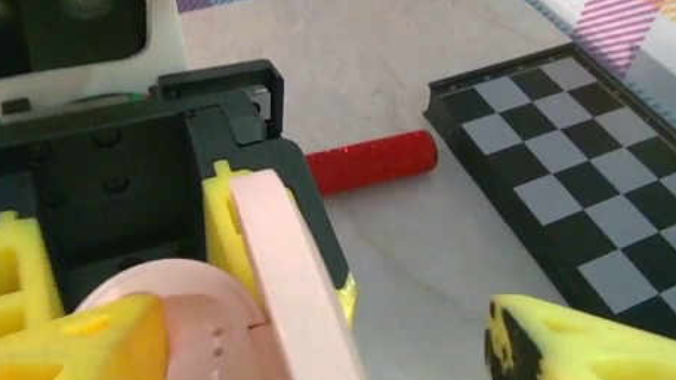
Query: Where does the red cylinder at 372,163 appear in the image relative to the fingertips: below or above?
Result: above
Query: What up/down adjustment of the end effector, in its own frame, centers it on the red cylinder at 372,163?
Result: down: 197 mm
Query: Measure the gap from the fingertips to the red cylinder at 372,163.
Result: roughly 420 mm
